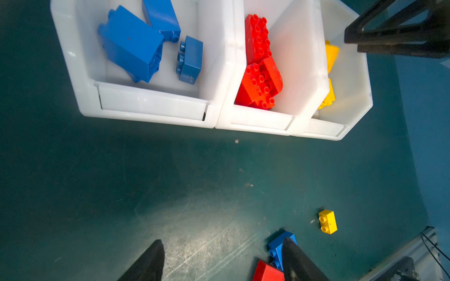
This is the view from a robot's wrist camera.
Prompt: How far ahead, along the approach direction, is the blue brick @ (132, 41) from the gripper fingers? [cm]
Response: Approximately 9.5cm.

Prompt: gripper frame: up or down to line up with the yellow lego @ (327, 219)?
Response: It's down.

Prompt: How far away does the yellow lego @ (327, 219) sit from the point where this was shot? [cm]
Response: Roughly 26.4cm from the viewpoint.

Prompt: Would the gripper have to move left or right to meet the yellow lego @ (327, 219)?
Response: Right, judging by the image.

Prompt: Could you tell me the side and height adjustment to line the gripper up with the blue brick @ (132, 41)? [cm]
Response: 7.4cm to the left and 10.4cm up, roughly.

